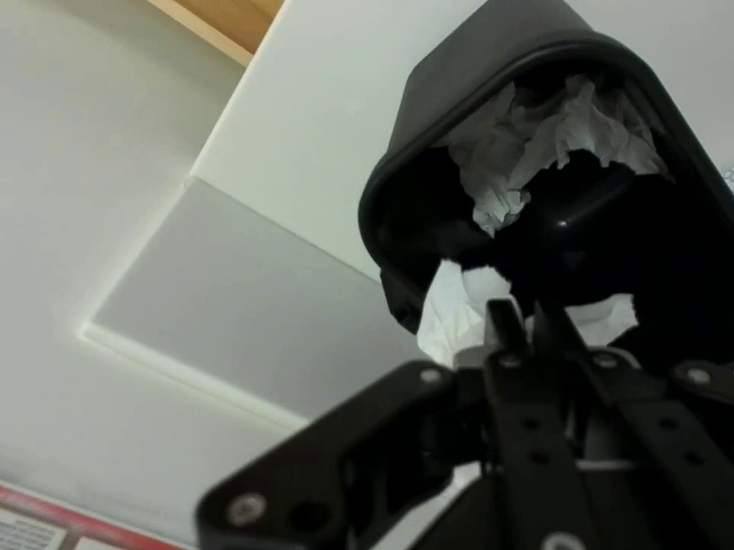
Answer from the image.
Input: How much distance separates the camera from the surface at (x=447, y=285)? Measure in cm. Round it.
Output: 19 cm
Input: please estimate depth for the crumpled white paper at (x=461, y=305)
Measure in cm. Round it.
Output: 18 cm
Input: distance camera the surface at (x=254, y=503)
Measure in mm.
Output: 87 mm
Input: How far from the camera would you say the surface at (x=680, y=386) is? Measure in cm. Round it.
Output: 11 cm
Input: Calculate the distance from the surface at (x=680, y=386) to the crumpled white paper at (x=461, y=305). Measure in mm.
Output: 78 mm
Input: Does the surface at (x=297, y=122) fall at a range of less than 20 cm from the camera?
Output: no
